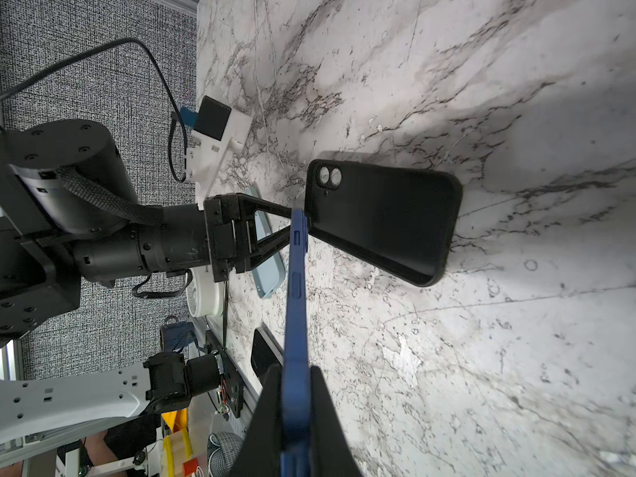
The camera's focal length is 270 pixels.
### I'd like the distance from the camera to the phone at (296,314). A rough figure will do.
Approx. 10 cm.

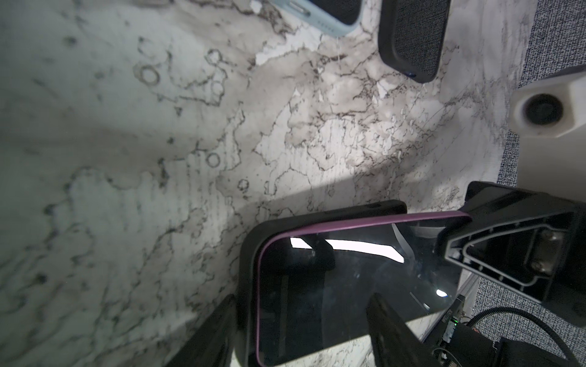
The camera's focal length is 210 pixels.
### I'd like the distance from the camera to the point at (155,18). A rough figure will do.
Approx. 6 cm.

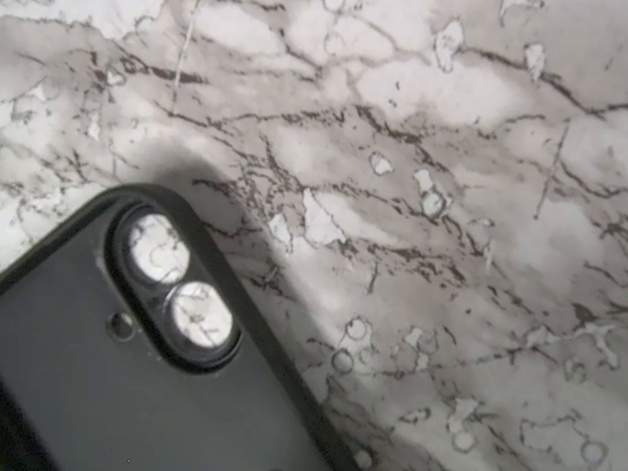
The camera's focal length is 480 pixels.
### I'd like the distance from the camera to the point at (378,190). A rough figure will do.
Approx. 11 cm.

